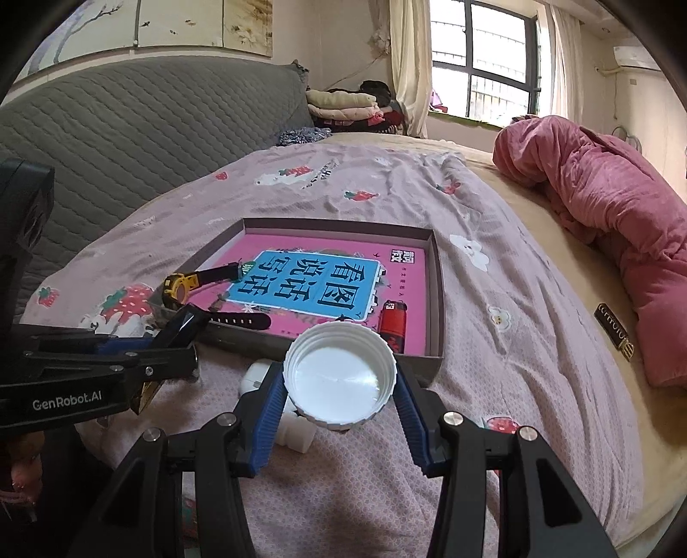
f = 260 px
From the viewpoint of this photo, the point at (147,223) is 43.5 centimeters away.
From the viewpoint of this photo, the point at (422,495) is 12.5 centimeters away.
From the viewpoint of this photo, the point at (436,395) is 8.8 centimeters away.
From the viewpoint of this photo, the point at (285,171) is 66.6 centimeters away.
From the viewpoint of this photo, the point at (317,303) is 26.2 centimeters away.
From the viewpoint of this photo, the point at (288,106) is 115.9 centimeters away.
